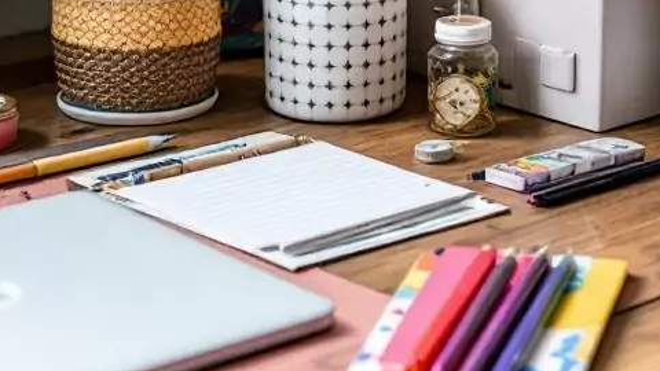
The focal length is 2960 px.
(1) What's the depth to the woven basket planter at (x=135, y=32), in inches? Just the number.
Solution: 64
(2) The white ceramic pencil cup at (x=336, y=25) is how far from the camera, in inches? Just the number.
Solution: 65
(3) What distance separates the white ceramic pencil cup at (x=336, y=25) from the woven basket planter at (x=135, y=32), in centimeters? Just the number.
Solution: 11
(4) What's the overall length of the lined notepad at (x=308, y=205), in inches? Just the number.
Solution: 8
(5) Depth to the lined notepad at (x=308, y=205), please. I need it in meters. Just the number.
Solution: 1.50
